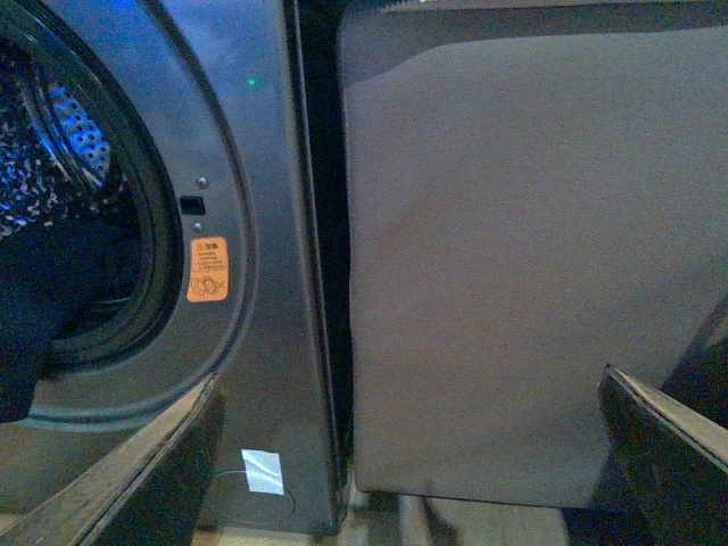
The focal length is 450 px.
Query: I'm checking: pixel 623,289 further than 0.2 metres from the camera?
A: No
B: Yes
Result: B
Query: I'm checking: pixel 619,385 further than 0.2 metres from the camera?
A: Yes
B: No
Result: B
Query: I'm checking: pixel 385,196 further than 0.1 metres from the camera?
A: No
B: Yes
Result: B
